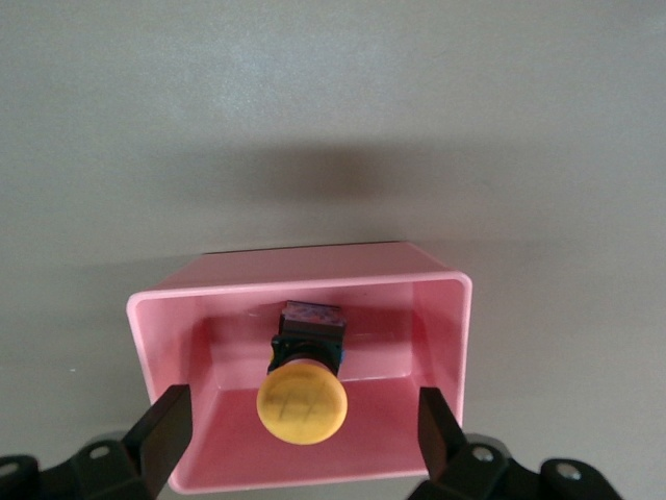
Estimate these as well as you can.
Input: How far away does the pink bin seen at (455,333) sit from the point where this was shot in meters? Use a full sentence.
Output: Seen from the camera, the pink bin seen at (455,333) lies at a depth of 0.185 metres.
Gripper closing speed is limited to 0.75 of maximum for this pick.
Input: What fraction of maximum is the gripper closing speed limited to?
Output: 0.75 of maximum
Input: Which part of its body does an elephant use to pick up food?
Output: An elephant picks up food with its trunk.
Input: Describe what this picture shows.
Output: A pink bin on a grey surface holds a dark object with a round yellow top, with two black gripper fingers reaching in from the bottom corners.
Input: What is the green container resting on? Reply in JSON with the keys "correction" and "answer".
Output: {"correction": "the container is pink, not green", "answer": "a plain grey surface"}
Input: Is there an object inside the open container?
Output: Yes, there is.
